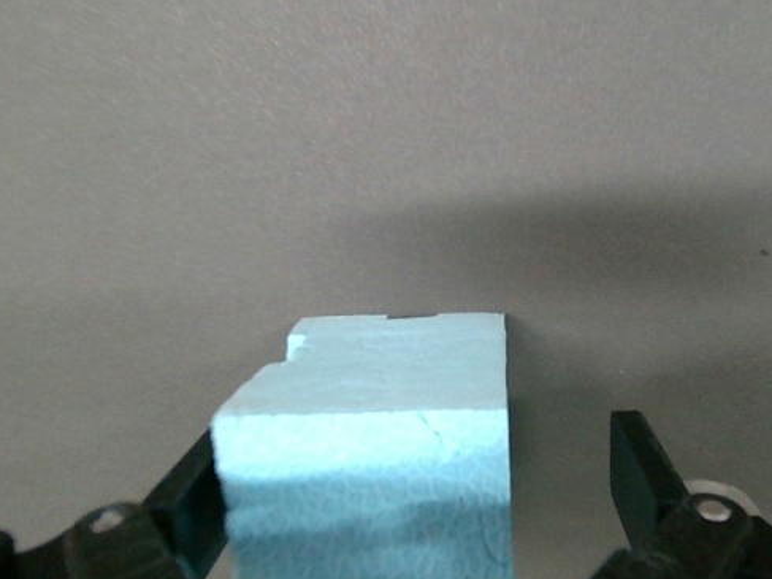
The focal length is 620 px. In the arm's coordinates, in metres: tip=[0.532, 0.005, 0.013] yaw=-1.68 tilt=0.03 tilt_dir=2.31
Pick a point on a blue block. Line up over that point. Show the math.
Blue block: pixel (376, 452)
Where the gripper would land: (434, 453)
Gap right in the image ≈ -0.006 m
Gap up in the image ≈ 0.026 m
Image right, in the arm's axes = (cos(yaw), sin(yaw)) = (cos(-1.68), sin(-1.68)) = (-0.109, -0.994)
Image up, in the arm's axes = (-sin(yaw), cos(yaw)) = (0.994, -0.109)
Move = gap right × image right + gap up × image up = -0.006 × (-0.109, -0.994) + 0.026 × (0.994, -0.109) = (0.026, 0.003) m
Target = tip + move = (0.532, 0.005) + (0.026, 0.003) = (0.558, 0.008) m
Distance to move = √(0.026² + 0.003²) = 0.026 m
Lined up before moving (within 0.02 m)? 0.026 ≥ 0.02, so no
